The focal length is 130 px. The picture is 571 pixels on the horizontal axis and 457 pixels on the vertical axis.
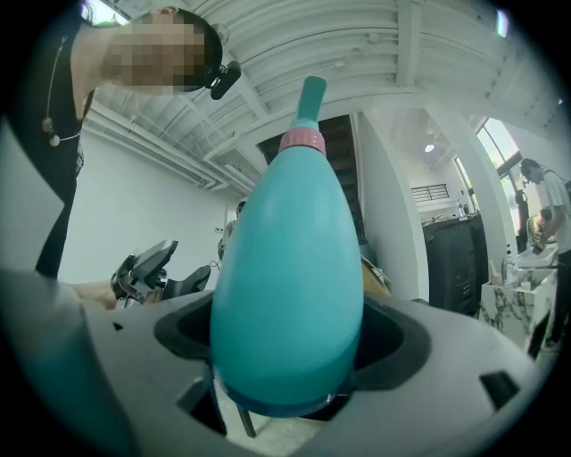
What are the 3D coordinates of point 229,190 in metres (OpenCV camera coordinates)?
(-1.270, -0.811, 2.848)

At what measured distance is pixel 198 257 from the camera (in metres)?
1.876

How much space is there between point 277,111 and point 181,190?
1.791m

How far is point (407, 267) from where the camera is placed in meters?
0.867

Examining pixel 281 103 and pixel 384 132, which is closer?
pixel 384 132

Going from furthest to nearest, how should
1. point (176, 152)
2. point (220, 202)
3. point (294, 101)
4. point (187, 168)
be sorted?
point (220, 202)
point (187, 168)
point (176, 152)
point (294, 101)

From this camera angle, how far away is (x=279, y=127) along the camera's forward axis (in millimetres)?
1342

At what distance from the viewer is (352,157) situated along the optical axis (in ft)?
5.354

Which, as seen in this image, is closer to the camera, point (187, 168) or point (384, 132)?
point (384, 132)

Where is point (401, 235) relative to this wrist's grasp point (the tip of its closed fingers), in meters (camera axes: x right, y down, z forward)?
(1.018, 0.024, 0.863)

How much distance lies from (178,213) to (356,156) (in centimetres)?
270.3

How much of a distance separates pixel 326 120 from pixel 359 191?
136.7 centimetres

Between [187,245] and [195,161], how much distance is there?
1.255 metres

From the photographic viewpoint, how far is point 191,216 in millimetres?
1885

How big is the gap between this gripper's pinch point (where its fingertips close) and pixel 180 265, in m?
2.137

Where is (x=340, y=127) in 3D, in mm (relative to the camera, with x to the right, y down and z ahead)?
(677, -1239, 1385)

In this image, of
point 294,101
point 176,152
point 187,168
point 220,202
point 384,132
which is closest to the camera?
point 384,132

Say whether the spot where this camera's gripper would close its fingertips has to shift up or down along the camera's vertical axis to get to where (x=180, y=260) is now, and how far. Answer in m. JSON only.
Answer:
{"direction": "down", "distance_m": 0.424}

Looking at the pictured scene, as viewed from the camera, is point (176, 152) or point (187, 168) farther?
point (187, 168)

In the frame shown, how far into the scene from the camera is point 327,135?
4.945 feet

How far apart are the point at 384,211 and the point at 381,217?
15.7 cm

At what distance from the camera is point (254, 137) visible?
145.5cm

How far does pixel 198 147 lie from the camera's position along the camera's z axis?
1670 millimetres

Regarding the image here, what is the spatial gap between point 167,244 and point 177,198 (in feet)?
7.233

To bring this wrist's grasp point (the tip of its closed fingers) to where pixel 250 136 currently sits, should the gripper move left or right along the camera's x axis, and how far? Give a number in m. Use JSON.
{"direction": "left", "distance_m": 0.424}

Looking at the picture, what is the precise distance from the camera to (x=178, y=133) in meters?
1.335

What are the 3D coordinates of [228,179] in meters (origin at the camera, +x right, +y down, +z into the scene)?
(-1.048, -0.856, 2.283)
